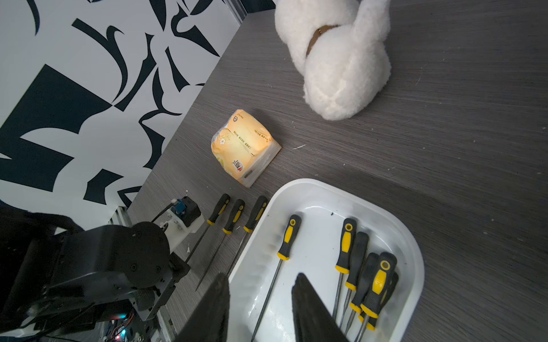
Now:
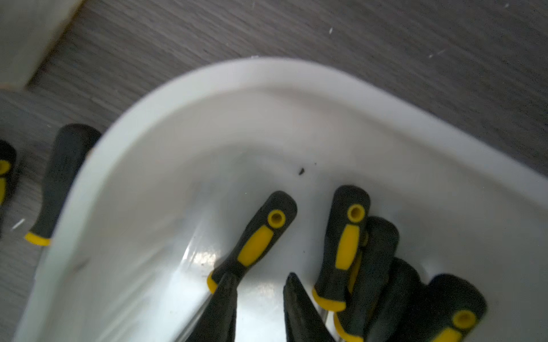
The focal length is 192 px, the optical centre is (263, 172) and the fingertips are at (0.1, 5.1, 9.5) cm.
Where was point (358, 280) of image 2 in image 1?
[352, 257]
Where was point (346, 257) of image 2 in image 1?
[345, 246]
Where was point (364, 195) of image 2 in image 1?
[353, 220]
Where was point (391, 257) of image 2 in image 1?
[364, 247]
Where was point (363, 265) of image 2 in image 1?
[353, 250]
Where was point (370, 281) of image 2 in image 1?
[356, 257]
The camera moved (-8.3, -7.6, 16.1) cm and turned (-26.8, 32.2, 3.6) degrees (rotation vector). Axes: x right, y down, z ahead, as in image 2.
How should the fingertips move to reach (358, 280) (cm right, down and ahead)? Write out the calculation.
Same point in image 1: (352, 257)
Lens distortion: small
Corrected for the turn = (352, 257) rotated by (26.8, -32.2, -3.6) degrees = (236, 156)
Disparity in y = 156 − 280 = -124 px
Pixels from centre = 156 − 172 = -16 px
Depth = (focal length × move down − pixels from centre × move ahead) ÷ disparity = (192 × (-7.6) − (-16) × 16.1) ÷ (-124) = (-1459.2 − (-257.6)) ÷ (-124) = -1201.6 ÷ (-124) = 9.7 cm
Right of the camera ≈ 4.8 cm
Down from the camera ≈ 5.1 cm
Offset = (right, down, depth) − fingertips = (4.8, 5.1, 9.7) − (0.1, 5.1, 9.5) = (4.7, 0.0, 0.2) cm
Is that point where the fingertips would close? maybe
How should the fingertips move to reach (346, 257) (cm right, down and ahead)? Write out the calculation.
Same point in image 1: (345, 246)
Lens distortion: small
Corrected for the turn = (345, 246) rotated by (26.8, -32.2, -3.6) degrees = (230, 148)
Disparity in x = 230 − 346 = -116 px
Pixels from centre = 230 − 263 = -33 px
Depth = (focal length × move right − pixels from centre × move ahead) ÷ disparity = (192 × (-8.3) − (-33) × 16.1) ÷ (-116) = (-1593.6 − (-531.3)) ÷ (-116) = -1062.3 ÷ (-116) = 9.2 cm
Right of the camera ≈ 3.9 cm
Down from the camera ≈ 3.8 cm
Offset = (right, down, depth) − fingertips = (3.9, 3.8, 9.2) − (0.1, 5.1, 9.5) = (3.8, -1.3, -0.3) cm
Is that point where the fingertips would close? maybe
